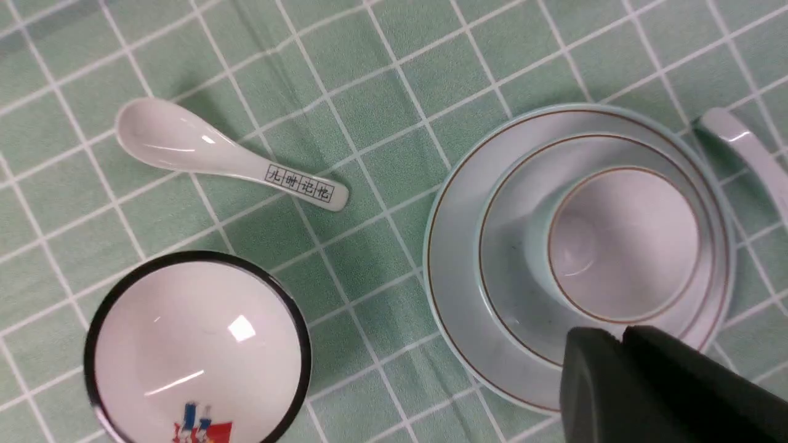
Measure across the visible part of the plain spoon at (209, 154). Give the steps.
Physical size ≈ 12.6 cm
Endpoints: (118, 115), (338, 210)
Size in the image = √((338 - 118)² + (210 - 115)²) = 240 px
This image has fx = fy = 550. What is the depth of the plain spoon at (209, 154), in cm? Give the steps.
Depth = focal length · physical size / size in the image = 550 · 12.6 / 240 = 28.9 cm
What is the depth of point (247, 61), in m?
0.32
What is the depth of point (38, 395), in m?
0.32
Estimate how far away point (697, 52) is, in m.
0.33
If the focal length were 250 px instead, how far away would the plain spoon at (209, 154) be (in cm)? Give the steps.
Depth = focal length · physical size / size in the image = 250 · 12.6 / 240 = 13.1 cm
